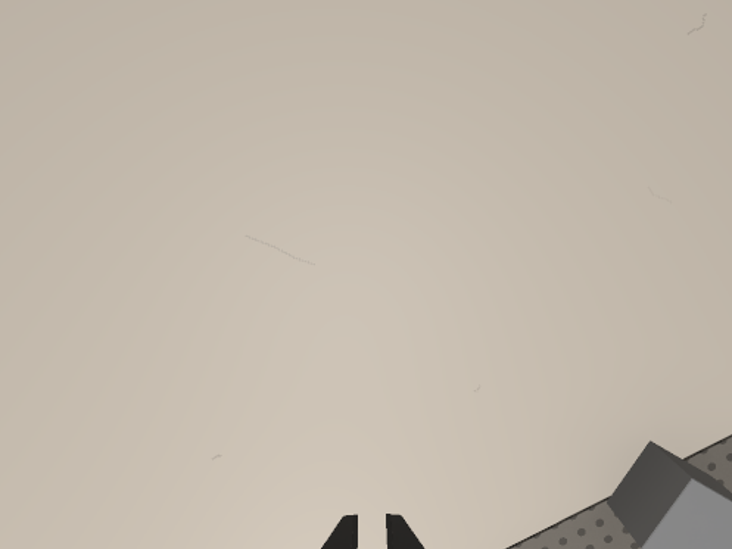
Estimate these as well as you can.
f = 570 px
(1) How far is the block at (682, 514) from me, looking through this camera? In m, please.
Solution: about 0.182 m
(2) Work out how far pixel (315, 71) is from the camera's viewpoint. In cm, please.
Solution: about 19.4 cm
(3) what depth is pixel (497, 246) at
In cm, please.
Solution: about 20.2 cm
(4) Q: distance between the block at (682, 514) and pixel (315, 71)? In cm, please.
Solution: about 19.3 cm
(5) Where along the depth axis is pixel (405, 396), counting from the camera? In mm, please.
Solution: about 210 mm
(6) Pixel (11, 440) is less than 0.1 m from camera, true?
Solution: nope
